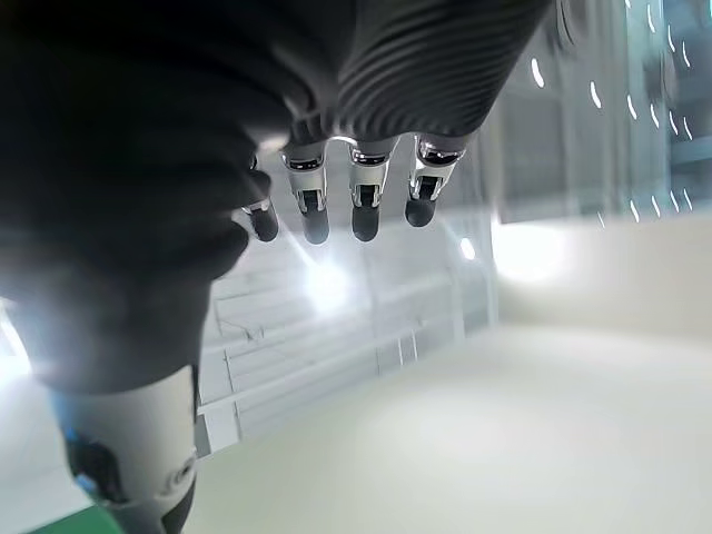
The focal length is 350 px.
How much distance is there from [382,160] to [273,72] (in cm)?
8.7

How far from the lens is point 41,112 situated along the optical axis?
0.131ft

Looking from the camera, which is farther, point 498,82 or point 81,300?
point 498,82

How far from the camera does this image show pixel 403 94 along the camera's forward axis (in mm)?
74

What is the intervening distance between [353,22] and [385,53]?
1.0 centimetres

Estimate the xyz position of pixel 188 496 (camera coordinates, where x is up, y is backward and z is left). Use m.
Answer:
(-0.042, -0.070, 0.030)

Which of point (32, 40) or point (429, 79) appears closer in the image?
point (32, 40)

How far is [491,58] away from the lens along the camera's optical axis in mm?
64

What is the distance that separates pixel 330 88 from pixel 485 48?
2.8cm

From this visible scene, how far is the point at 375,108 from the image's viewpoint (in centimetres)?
7.7

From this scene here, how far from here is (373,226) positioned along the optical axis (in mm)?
180

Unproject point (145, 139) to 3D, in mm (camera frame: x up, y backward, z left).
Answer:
(18, -44, 24)

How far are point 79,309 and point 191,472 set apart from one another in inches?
1.55

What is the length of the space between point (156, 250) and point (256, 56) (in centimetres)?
3.0

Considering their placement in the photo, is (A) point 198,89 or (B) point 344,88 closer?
(A) point 198,89

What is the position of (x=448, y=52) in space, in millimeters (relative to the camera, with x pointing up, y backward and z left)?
(42, -64, -20)

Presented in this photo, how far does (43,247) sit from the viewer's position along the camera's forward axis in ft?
0.149

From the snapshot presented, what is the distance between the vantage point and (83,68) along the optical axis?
0.039 meters

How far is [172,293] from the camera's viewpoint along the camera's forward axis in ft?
0.177

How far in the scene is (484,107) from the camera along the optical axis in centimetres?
7.8

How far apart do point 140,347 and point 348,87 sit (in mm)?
60
